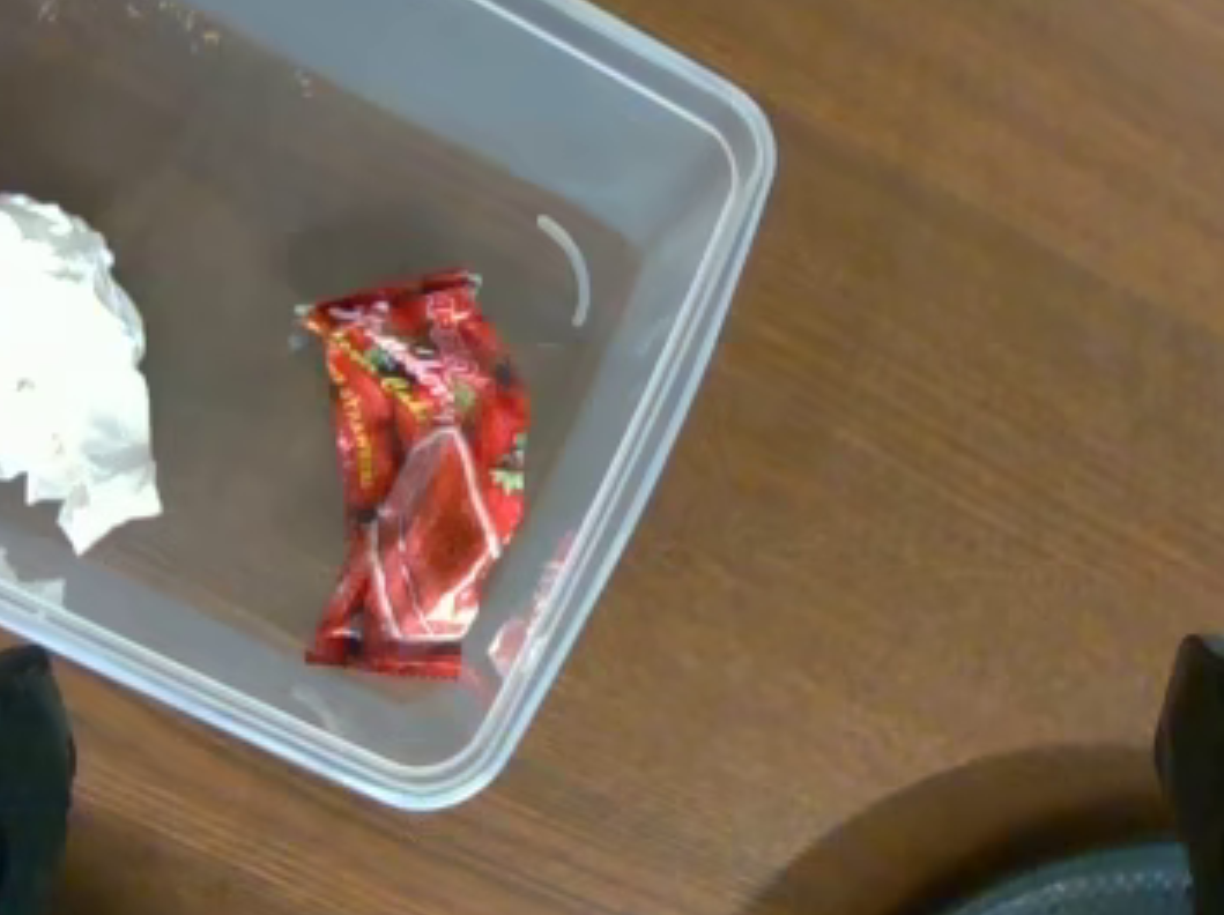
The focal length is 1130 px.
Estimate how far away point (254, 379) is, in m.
0.342
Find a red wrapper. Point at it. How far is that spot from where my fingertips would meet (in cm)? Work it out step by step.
Where the fingertips would meet: at (615, 703), depth ≈ 9.5 cm
Red wrapper: at (424, 386), depth ≈ 32.1 cm
Ahead = object depth − fingertip depth = 32.1 − 9.5 = 22.6 cm
Right of the fingertips ≈ -5.7 cm
Down from the fingertips ≈ -1.0 cm
Distance = √(ahead² + right² + down²) = √(22.6² + (-5.7)² + (-1.0)²) = 23.3 cm
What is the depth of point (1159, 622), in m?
0.384
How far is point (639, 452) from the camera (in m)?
0.261
